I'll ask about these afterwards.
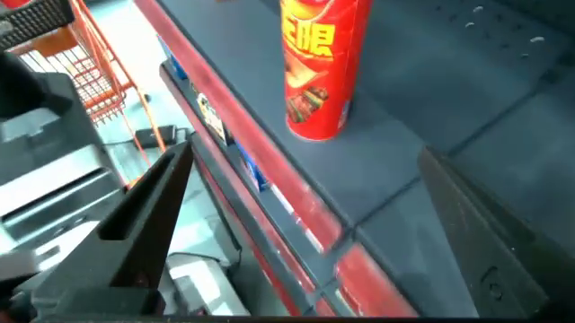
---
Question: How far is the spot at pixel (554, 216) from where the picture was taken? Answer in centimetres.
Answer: It's 27.5 cm away.

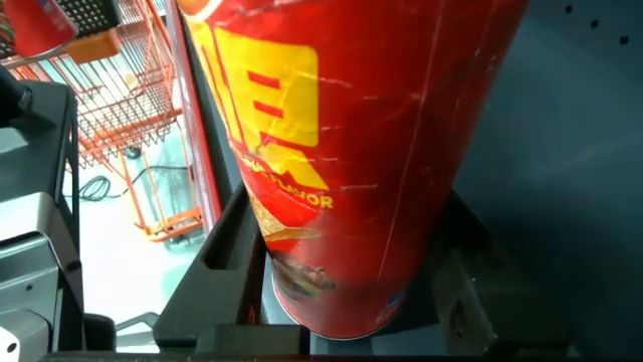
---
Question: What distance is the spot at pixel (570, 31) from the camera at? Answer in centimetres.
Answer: The camera is 26.8 cm from the spot at pixel (570, 31).

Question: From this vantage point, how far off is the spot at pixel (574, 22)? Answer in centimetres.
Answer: Its depth is about 26.6 cm.

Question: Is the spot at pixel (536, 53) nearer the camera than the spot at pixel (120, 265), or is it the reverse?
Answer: That's the spot at pixel (536, 53).

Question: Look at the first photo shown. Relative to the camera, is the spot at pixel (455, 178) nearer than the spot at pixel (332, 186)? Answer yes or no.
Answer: Yes

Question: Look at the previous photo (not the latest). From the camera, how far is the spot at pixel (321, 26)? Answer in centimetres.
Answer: The spot at pixel (321, 26) sits about 20.4 cm away.

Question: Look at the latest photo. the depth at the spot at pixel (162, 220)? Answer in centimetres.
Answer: It's about 119.6 cm away.

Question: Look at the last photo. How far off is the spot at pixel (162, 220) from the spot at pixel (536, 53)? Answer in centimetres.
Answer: Roughly 121.6 cm in a straight line.

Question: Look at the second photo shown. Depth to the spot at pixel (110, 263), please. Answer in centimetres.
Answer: I'd estimate 119.4 cm.

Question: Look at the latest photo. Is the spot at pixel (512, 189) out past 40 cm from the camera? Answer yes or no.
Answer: No

